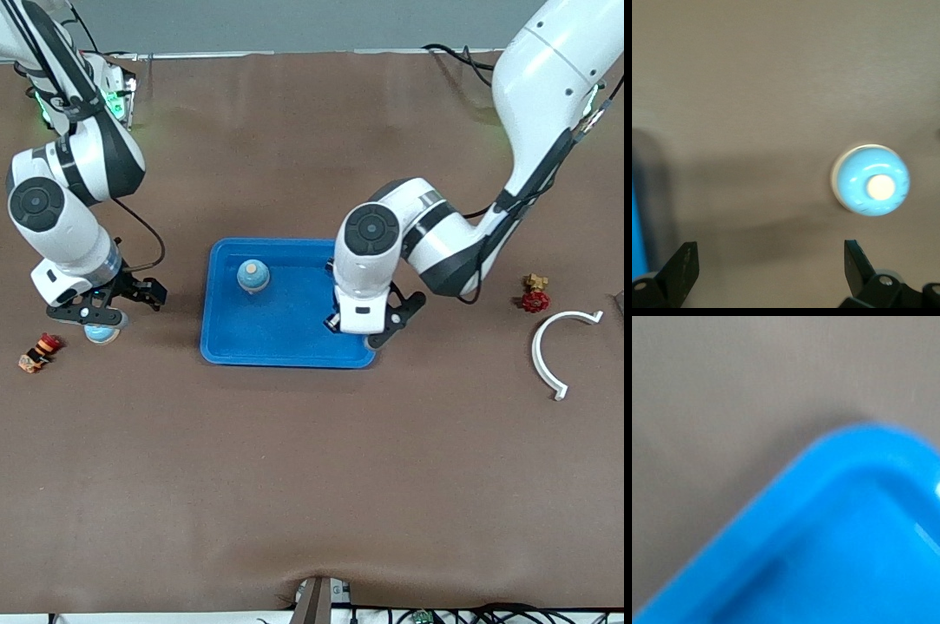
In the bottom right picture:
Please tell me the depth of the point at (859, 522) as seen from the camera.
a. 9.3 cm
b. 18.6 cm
b.
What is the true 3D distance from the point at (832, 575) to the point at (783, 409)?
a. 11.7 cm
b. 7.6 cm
b.
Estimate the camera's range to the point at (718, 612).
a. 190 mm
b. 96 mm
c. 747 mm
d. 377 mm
a.
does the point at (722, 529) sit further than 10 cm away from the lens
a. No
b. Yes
b.
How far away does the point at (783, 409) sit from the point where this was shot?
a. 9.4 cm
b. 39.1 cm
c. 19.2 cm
c.
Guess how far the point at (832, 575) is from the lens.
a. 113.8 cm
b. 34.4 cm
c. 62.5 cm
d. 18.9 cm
d.
